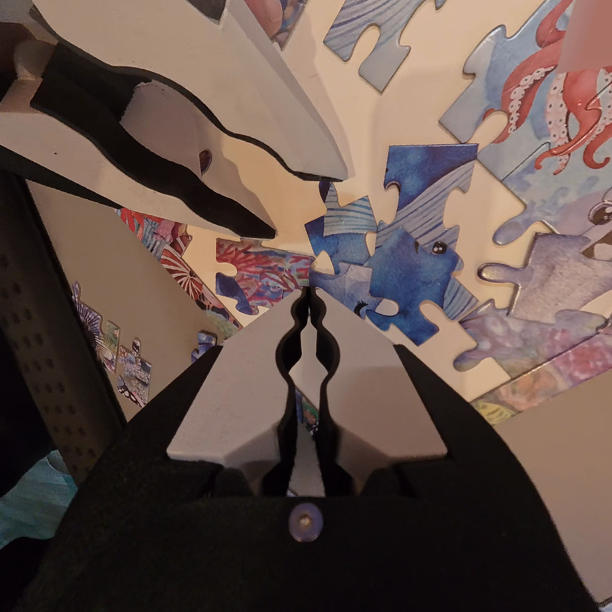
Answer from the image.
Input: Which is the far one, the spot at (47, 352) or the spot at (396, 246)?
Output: spot at (47, 352)
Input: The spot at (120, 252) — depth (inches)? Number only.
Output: 8.3
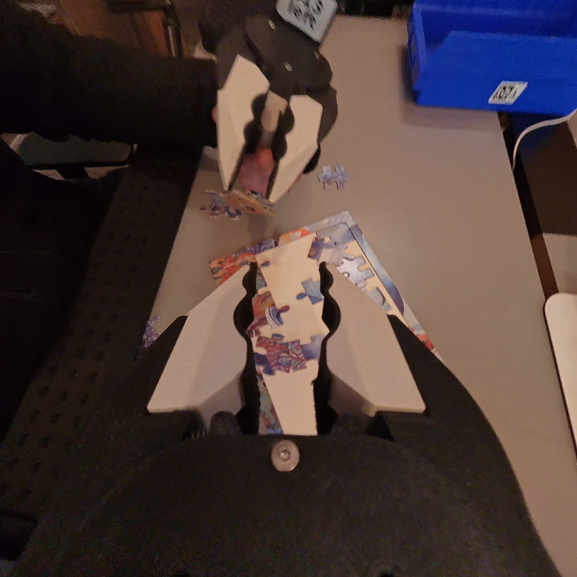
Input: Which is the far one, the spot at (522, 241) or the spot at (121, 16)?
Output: spot at (121, 16)
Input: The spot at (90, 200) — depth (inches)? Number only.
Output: 14.7
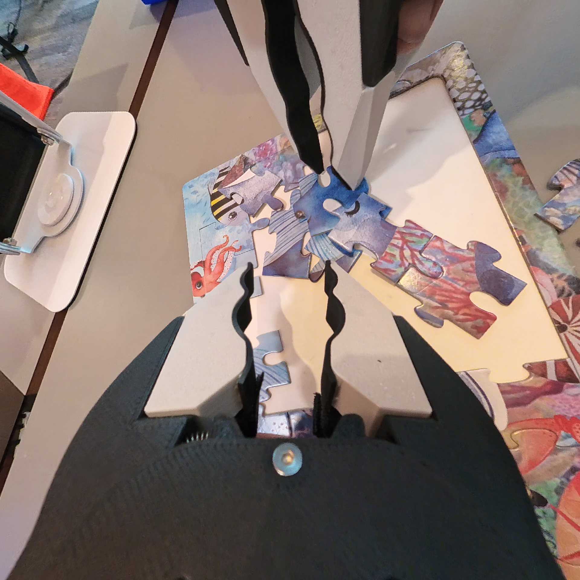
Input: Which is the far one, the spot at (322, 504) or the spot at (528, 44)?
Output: spot at (528, 44)
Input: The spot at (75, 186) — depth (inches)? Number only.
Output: 10.6
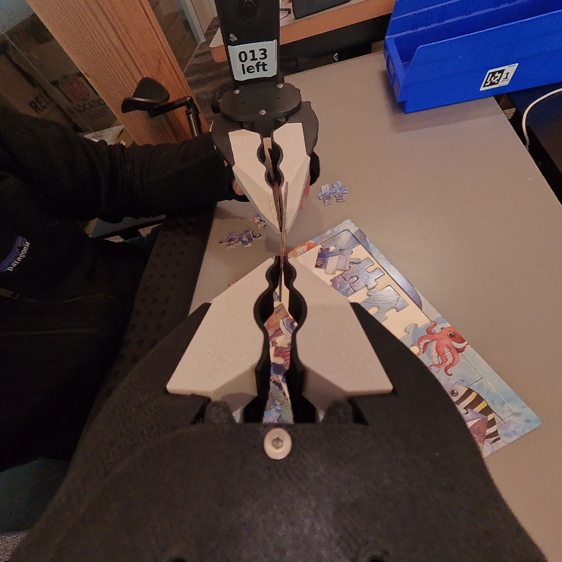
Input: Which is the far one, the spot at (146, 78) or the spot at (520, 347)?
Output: spot at (146, 78)
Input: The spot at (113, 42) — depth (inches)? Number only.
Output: 20.9
